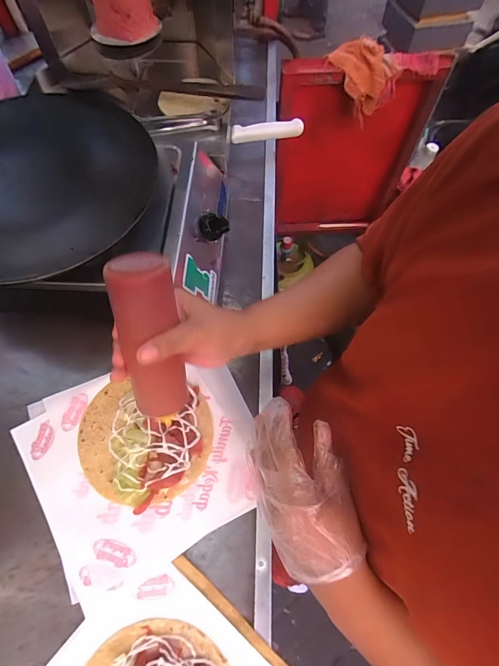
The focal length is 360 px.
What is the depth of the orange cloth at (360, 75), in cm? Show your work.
Opposite edges: (344, 42), (385, 101)
Actual span ≈ 18.9 cm
Apparent span = √((385 − 344)² + (101 − 42)²) = 72 px
Distance from the camera = focal length × actual span ÷ apparent span = 360 × 18.9 ÷ 72 = 94.5 cm
